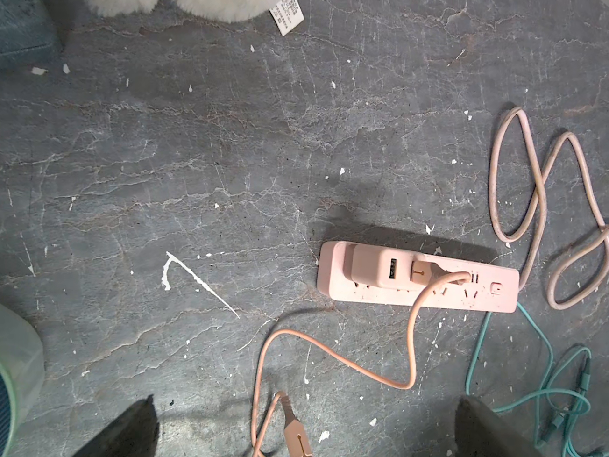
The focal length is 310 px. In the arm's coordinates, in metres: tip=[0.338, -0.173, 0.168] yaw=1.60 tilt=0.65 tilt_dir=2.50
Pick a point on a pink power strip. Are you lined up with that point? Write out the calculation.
Pink power strip: at (351, 263)
Going straight down, the gripper lands at: (219, 320)
Offset right in the picture ≈ 0.091 m
Offset up in the picture ≈ 0.038 m
Picture right, in the arm's axes = (cos(yaw), sin(yaw)) = (cos(1.60), sin(1.60)) = (-0.029, 1.000)
Picture up, in the arm's axes = (-sin(yaw), cos(yaw)) = (-1.000, -0.029)
Move = offset right · picture right + offset up · picture up = 0.091 · (-0.029, 1.000) + 0.038 · (-1.000, -0.029) = (-0.041, 0.090) m
Target = tip + move = (0.338, -0.173) + (-0.041, 0.090) = (0.297, -0.083) m
Distance to move = √((-0.041)² + 0.090²) = 0.099 m
Lined up (within 0.02 m)? 0.099 ≥ 0.02, so no
